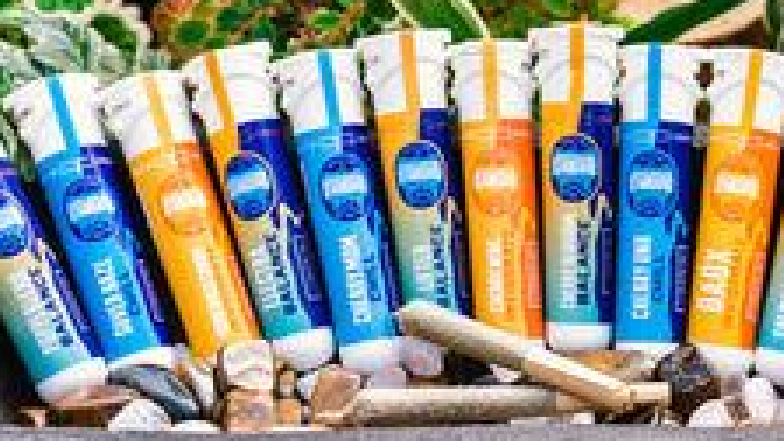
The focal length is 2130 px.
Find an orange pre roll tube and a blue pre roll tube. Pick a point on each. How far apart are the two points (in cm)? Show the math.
Orange pre roll tube: at (736, 201), depth ≈ 68.9 cm
Blue pre roll tube: at (344, 201), depth ≈ 68.8 cm
Gap in the image plane ≈ 12.7 cm
Depth gap = 68.9 − 68.8 = 0.1 cm
Distance = √(gap in the image plane² + depth gap²) = √(12.7² + 0.1²) = 12.7 cm
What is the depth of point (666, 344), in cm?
68.7
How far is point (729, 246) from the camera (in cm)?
68.8
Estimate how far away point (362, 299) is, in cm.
68.8
